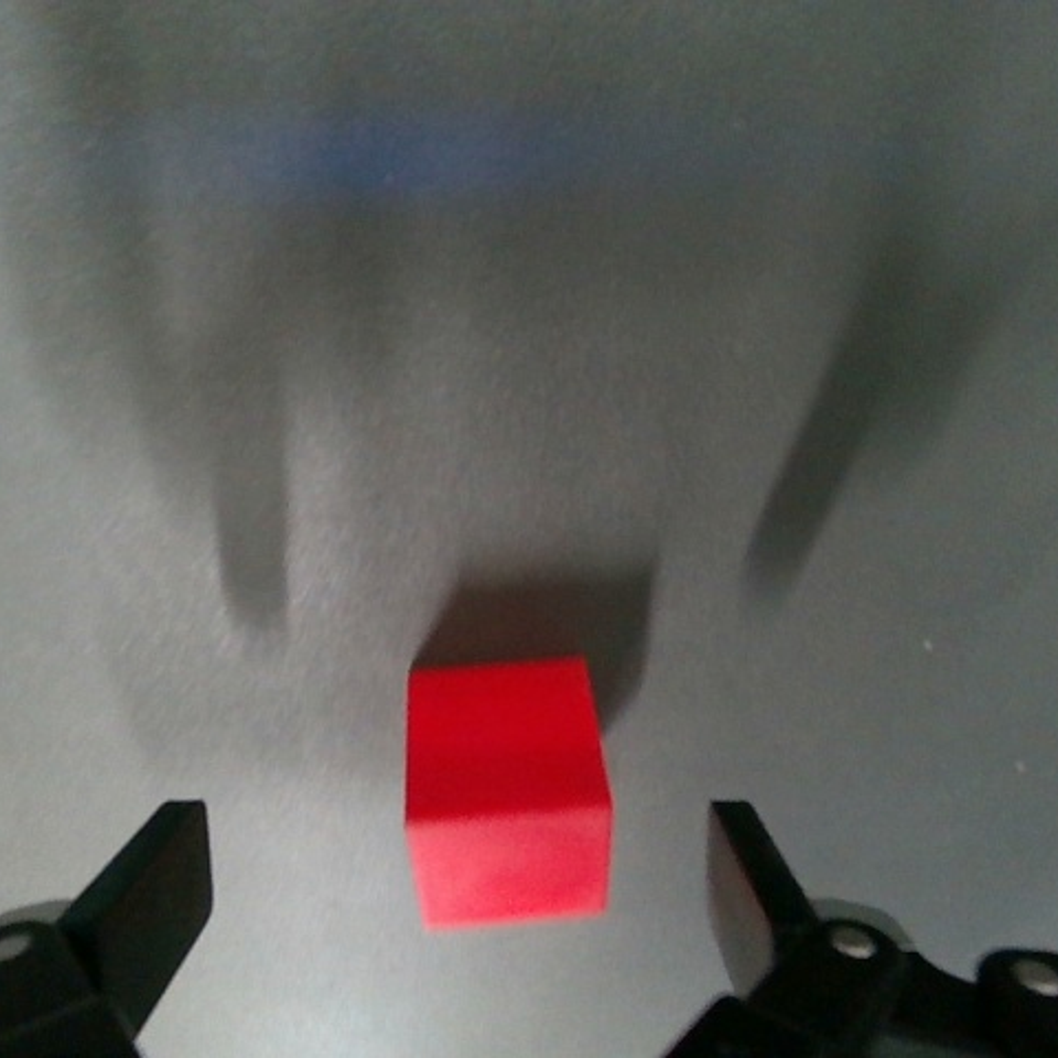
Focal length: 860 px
the red cube located at column 508, row 785 width (real) (millimeters)	35
